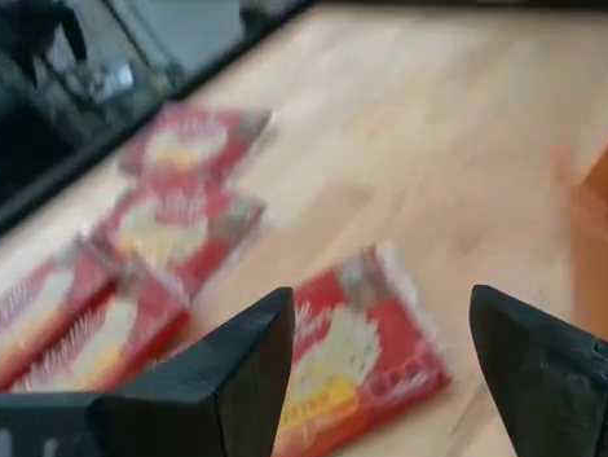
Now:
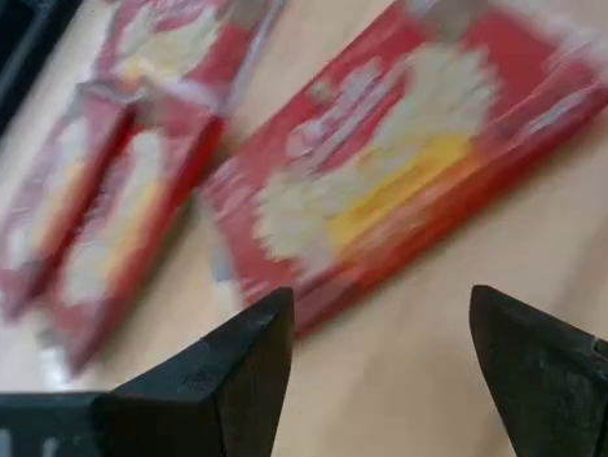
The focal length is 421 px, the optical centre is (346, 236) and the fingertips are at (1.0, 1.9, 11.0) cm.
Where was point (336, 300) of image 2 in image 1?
out of view
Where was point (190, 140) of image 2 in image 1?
[159, 324]
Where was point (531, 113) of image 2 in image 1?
[398, 378]
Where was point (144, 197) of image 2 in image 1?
[104, 358]
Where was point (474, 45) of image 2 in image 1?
[373, 317]
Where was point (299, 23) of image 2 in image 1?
[267, 252]
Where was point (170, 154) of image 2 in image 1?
[140, 328]
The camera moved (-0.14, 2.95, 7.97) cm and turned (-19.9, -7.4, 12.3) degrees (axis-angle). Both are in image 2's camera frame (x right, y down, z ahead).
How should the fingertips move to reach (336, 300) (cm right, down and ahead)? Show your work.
In image 1: out of view, so can't triangulate
Estimated depth ≈ 16.5 cm
Right of the camera = (x - centre x) × depth / focal length = (336 - 346) × 16.5 / 421 = -0.4 cm
Down from the camera = (y - centre y) × depth / focal length = (300 - 236) × 16.5 / 421 = 2.5 cm
Offset = (right, down, depth) - fingertips = (-0.4, 2.5, 16.5) - (1.0, 1.9, 11.0) = (-1.4, 0.6, 5.5) cm
Between the fingers? no
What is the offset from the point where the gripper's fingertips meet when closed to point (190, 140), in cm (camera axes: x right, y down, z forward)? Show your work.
In image 1: (159, 324)
Lens distortion: small
With the camera's turn undone = (159, 324) rotated by (19.9, 7.4, -12.3) degrees = (231, 206)
Parallax in y = 206 - 140 = 66 px
Pixels from centre = 206 - 236 = -30 px
Depth = (focal length × move down - pixels from centre × move ahead) / parallax = (421 × 2.95 - (-30) × 7.97) / 66 = (1241.95 - (-239.1)) / 66 = 1481.05 / 66 = 22.4 cm
Right of the camera = (x - centre x) × depth / focal length = (190 - 346) × 22.4 / 421 = -8.3 cm
Down from the camera = (y - centre y) × depth / focal length = (140 - 236) × 22.4 / 421 = -5.1 cm
Offset = (right, down, depth) - fingertips = (-8.3, -5.1, 22.4) - (1.0, 1.9, 11.0) = (-9.3, -7.0, 11.4) cm
Between the fingers? no
